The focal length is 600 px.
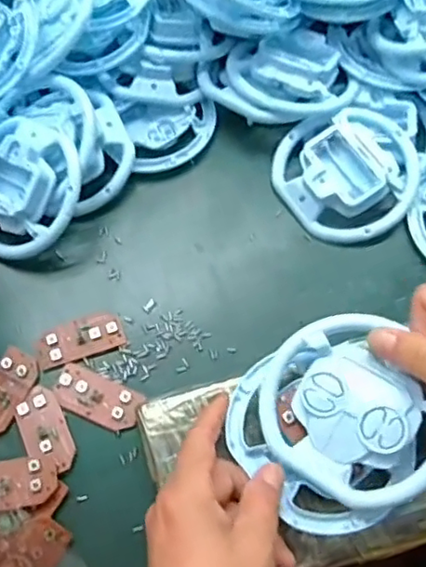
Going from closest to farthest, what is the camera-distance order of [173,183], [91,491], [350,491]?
[350,491]
[91,491]
[173,183]

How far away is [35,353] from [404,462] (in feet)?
0.80

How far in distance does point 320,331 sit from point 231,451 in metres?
0.09

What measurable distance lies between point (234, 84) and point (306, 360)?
23.1cm

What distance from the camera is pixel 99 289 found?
0.43 m

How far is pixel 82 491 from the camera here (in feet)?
1.23

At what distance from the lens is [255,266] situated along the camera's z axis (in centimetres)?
43.9

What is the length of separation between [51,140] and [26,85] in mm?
59

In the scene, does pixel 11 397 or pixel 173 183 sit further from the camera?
pixel 173 183

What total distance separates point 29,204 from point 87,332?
3.85 inches

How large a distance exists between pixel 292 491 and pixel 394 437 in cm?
6.4

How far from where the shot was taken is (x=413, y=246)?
45.1 cm

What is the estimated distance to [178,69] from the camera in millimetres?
481

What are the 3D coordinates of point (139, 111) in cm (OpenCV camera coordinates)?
(-6.0, -14.2, 49.3)

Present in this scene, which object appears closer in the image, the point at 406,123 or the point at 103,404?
the point at 103,404

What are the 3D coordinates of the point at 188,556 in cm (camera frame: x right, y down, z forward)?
(-1.2, 12.5, 27.5)

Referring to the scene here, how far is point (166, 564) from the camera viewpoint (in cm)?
27.9

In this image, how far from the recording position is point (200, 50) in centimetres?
48.1

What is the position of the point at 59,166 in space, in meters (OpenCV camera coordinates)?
(-0.111, -0.084, 0.428)

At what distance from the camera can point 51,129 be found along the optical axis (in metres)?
0.43

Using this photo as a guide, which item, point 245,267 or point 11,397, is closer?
point 11,397

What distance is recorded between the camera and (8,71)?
0.44m

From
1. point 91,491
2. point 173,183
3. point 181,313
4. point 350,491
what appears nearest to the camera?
point 350,491
